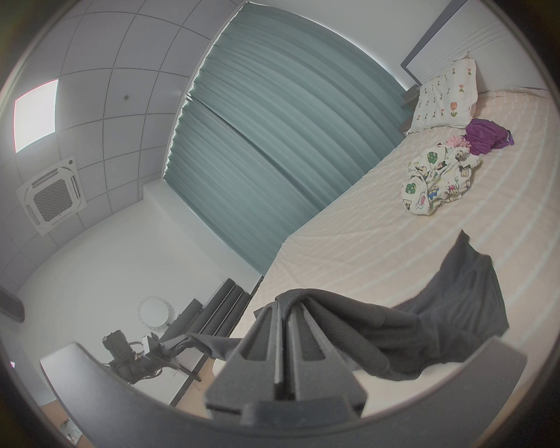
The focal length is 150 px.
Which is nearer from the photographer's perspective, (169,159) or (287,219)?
(287,219)

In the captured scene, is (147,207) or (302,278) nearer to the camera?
(302,278)

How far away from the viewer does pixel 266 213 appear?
83.00 inches

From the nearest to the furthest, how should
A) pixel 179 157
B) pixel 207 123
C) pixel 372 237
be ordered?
pixel 372 237, pixel 207 123, pixel 179 157

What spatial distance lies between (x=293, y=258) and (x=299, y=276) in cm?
29.4

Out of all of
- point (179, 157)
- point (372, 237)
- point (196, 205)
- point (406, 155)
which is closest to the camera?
point (372, 237)

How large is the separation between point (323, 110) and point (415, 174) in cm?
130.1

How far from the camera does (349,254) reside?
1.867 ft

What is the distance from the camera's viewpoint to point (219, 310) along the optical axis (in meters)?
2.004

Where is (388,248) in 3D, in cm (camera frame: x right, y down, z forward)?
(34.9, 7.7, 41.5)

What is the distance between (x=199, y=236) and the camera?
247.0 cm

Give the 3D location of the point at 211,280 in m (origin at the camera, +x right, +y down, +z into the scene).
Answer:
(-1.214, 0.997, 2.465)

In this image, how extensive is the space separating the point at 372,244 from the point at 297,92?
1633 mm

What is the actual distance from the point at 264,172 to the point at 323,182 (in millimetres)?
734

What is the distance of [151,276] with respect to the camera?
1902 mm

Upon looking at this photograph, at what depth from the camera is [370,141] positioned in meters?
1.267

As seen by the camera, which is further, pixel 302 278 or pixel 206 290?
pixel 206 290

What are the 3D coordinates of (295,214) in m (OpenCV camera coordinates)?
(0.214, -0.124, 1.956)

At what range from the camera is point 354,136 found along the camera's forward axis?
129.6 centimetres

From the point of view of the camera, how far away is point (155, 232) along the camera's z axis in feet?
7.521

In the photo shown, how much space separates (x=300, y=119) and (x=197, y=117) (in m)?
1.510

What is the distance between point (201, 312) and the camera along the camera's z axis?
1.844 meters

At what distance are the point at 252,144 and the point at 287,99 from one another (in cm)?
66.6
